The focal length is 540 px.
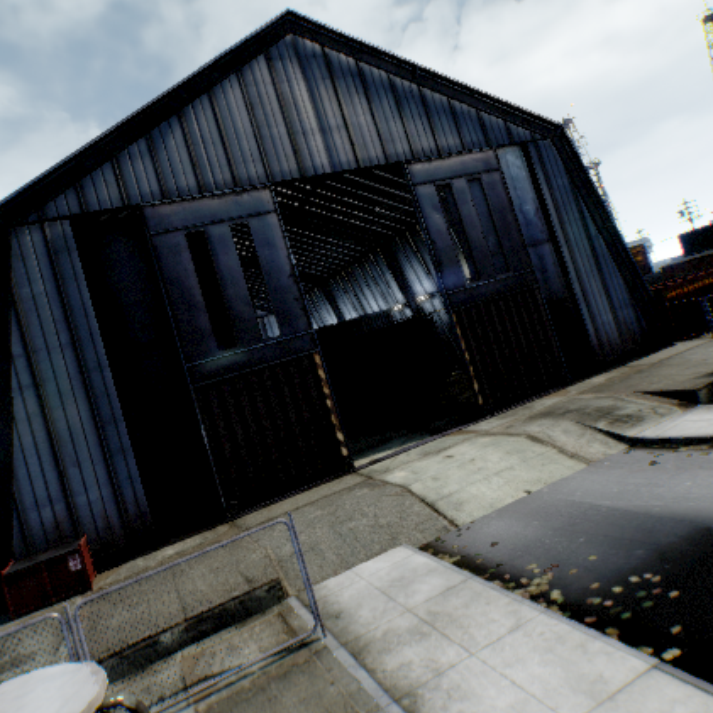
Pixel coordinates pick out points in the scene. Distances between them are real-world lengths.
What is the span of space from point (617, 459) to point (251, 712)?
441 inches

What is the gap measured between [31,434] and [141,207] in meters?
7.71

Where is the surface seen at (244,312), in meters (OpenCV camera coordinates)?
(-3.84, -1.57, 17.99)

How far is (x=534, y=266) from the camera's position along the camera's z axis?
2344 centimetres

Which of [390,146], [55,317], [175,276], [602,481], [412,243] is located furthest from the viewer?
[412,243]

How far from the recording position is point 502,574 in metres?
10.7

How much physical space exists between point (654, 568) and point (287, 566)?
7.40 meters

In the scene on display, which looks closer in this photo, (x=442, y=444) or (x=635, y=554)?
(x=635, y=554)

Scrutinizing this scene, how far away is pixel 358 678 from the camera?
833 centimetres

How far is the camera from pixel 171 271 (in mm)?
17126

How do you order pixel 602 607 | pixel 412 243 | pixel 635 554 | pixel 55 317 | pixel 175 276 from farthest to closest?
pixel 412 243 > pixel 175 276 > pixel 55 317 > pixel 635 554 > pixel 602 607

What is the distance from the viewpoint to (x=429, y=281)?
3852cm

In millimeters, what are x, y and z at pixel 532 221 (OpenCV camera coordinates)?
(7486, -5965, 23682)

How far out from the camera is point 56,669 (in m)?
4.28

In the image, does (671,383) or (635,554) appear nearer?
(635,554)

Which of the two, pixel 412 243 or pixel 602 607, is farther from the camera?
pixel 412 243

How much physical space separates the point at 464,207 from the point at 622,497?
13246mm

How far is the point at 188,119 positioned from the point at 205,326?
287 inches

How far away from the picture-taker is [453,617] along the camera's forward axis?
30.5ft

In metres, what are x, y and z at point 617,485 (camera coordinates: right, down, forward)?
(6.04, 2.94, 13.44)

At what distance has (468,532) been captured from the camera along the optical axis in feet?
42.8

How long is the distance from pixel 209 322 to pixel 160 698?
10870 millimetres

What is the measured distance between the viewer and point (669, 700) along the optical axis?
6.50m
